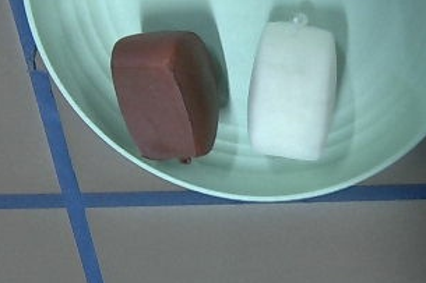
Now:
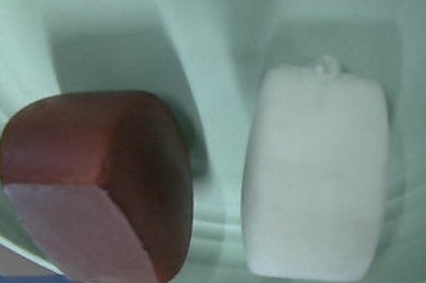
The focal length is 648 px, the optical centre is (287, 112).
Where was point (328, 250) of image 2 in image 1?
[297, 125]
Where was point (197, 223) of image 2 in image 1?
[220, 140]
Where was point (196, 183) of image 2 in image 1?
[221, 110]
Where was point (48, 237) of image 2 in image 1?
[131, 111]
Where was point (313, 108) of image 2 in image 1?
[290, 37]
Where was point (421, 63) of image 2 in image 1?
[359, 26]
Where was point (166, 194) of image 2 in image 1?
[202, 95]
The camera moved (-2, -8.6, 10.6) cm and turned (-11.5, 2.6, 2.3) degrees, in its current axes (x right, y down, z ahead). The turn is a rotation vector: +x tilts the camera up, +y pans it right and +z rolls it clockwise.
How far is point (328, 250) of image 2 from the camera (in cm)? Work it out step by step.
In image 1: (297, 125)
Lens distortion: small
With the camera's turn undone = (297, 125) rotated by (11.5, -2.6, -2.3) degrees = (265, -6)
Parallax in y = -6 − 250 = -256 px
Pixels from centre = -6 − 112 = -118 px
Depth = (focal length × move down − pixels from centre × move ahead) ÷ parallax = (648 × (-8.6) − (-118) × 10.6) ÷ (-256) = (-5572.8 − (-1250.8)) ÷ (-256) = -4322 ÷ (-256) = 16.9 cm
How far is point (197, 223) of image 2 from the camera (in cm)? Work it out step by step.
In image 1: (220, 140)
Lens distortion: small
With the camera's turn undone = (220, 140) rotated by (11.5, -2.6, -2.3) degrees = (188, 12)
Parallax in y = 12 − 223 = -211 px
Pixels from centre = 12 − 112 = -100 px
Depth = (focal length × move down − pixels from centre × move ahead) ÷ parallax = (648 × (-8.6) − (-100) × 10.6) ÷ (-211) = (-5572.8 − (-1060)) ÷ (-211) = -4512.8 ÷ (-211) = 21.4 cm
